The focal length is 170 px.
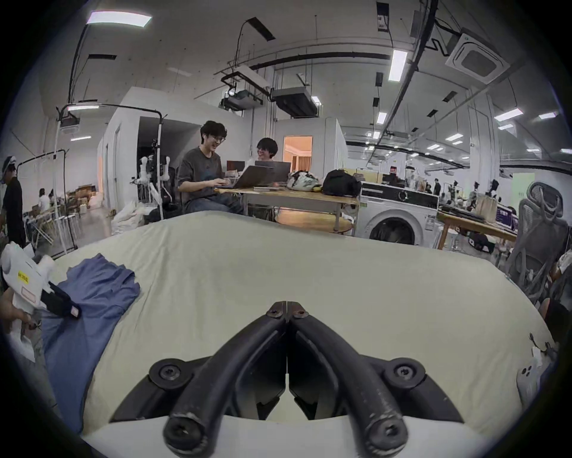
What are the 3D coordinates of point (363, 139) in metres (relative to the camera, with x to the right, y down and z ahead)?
(3.554, -4.107, 6.536)

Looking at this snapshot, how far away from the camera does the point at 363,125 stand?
6.279 metres

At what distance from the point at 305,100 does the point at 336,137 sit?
182.6cm

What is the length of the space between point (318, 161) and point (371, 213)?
5.149m

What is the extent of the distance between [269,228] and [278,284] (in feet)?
1.609

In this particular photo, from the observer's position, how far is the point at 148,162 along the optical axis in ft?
6.562

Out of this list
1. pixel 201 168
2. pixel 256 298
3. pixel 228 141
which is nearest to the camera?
pixel 256 298

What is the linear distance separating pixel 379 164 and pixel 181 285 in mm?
8168

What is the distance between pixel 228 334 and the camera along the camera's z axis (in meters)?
0.250

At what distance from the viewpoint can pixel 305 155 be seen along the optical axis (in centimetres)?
600.1

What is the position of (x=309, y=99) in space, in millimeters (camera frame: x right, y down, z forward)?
(753, -4068, 4261)

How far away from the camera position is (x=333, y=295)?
37.4cm

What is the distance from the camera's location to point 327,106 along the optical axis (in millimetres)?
6237

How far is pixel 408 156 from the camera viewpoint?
583.1 centimetres

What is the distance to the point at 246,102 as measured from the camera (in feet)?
14.816

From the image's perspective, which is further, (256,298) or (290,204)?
(290,204)

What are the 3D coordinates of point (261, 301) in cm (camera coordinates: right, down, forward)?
(-5.3, 15.6, 34.2)

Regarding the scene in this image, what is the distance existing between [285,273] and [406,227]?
100.6 centimetres

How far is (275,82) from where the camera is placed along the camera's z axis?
4.451m

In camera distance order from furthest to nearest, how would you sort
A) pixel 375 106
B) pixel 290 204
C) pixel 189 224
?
1. pixel 375 106
2. pixel 290 204
3. pixel 189 224

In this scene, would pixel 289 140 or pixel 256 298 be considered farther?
pixel 289 140

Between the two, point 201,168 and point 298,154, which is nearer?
point 201,168

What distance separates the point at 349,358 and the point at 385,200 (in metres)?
1.143
